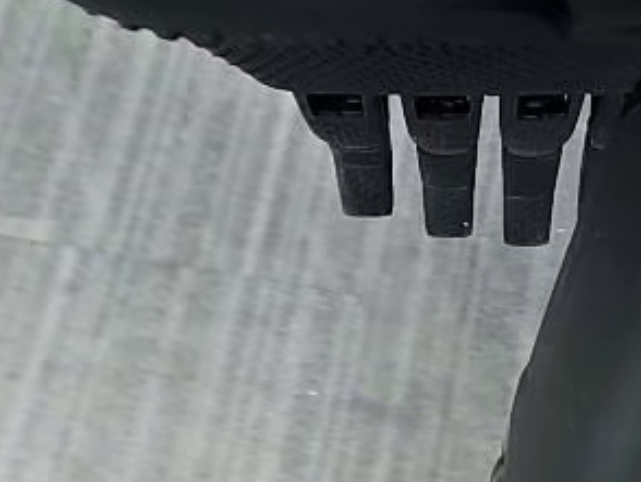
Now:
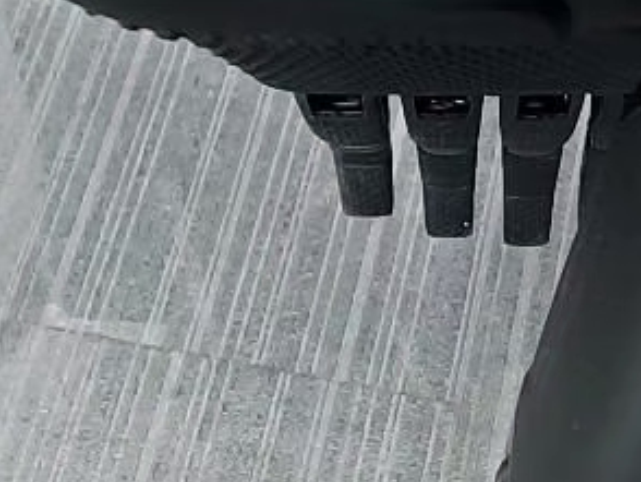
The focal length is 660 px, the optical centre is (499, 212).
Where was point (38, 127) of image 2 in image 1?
out of view
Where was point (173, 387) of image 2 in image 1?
[64, 283]
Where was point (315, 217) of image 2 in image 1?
[217, 110]
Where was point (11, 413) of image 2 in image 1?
out of view
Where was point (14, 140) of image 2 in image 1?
out of view
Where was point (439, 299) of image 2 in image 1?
hidden
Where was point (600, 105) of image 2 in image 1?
on the gripper
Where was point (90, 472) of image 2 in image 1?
out of view
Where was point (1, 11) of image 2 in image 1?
out of view
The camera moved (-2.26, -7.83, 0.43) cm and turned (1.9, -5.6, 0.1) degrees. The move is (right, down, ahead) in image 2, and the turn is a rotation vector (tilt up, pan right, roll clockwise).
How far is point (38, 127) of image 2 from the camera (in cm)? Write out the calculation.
Match in image 1: out of view, so can't triangulate
Estimated depth ~ 68.4 cm
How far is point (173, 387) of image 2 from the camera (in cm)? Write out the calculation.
Match in image 1: (64, 283)
Lens distortion: small
Corrected for the turn = (64, 283) rotated by (-1.9, 5.6, -0.1) degrees = (150, 301)
Disparity in y = 301 - 387 = -86 px
Pixels from centre = 301 - 212 = 89 px
Depth = (focal length * move down - pixels from centre * move ahead) / disparity = (660 * (-7.83) - 89 * 0.43) / (-86) = (-5167.8 - 38.27) / (-86) = -5206.07 / (-86) = 60.5 cm
